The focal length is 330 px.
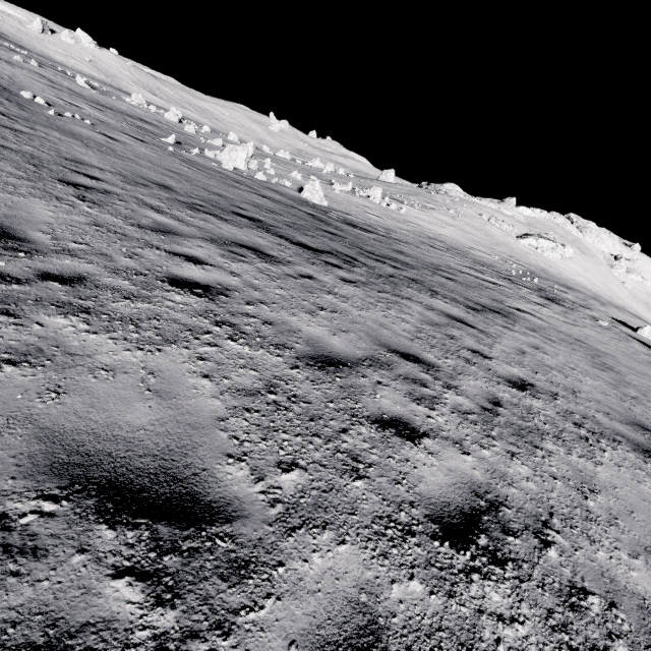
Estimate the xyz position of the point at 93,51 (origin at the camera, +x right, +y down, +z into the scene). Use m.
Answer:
(-47.35, -55.85, 66.31)

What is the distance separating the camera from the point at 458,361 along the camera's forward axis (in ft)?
19.2

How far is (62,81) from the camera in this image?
24.7m

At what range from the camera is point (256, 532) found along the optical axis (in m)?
1.98

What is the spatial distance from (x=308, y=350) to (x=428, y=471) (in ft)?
6.31

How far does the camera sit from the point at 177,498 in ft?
6.47

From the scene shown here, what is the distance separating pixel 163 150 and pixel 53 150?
27.5 ft

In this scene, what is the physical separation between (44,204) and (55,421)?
4539 millimetres

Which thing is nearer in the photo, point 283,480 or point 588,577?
point 283,480

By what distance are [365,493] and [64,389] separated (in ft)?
7.72

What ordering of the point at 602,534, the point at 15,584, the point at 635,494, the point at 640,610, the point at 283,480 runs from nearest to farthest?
the point at 15,584 → the point at 283,480 → the point at 640,610 → the point at 602,534 → the point at 635,494

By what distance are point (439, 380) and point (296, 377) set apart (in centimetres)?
242

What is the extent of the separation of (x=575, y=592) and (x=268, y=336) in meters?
3.60

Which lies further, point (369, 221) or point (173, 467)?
point (369, 221)

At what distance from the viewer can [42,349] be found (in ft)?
8.41

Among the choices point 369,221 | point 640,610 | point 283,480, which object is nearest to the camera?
point 283,480

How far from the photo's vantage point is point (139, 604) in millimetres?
1504

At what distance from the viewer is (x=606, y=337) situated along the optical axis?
17.1 meters

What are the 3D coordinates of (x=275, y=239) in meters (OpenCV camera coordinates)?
(-1.32, -2.26, 8.56)

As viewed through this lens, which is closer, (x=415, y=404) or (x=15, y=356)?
(x=15, y=356)

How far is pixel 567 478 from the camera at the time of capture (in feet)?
12.6

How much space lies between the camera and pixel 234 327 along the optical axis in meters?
3.96

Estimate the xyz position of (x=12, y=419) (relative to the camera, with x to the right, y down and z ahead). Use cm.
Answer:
(-193, 58, 201)
